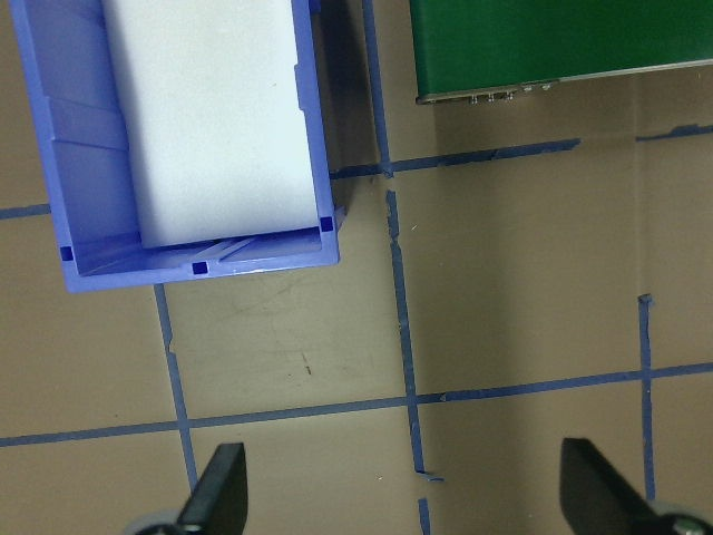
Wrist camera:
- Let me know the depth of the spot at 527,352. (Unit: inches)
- Approximately 20.7 in
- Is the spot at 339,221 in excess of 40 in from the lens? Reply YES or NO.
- NO
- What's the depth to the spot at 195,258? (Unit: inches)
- Approximately 15.9 in
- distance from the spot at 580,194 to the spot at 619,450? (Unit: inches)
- Approximately 10.8 in
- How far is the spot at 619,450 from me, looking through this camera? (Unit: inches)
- Approximately 21.4 in
